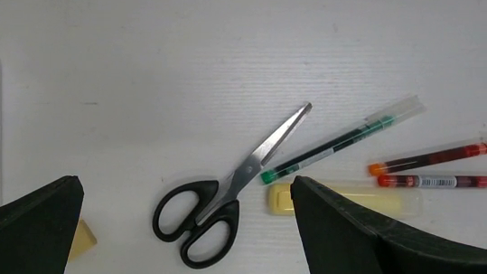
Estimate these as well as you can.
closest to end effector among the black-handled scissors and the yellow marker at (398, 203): black-handled scissors
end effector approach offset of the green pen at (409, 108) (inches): 4.7
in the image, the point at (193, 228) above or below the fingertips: below
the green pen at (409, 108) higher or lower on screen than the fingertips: higher
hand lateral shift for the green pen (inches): 6.9 to the right
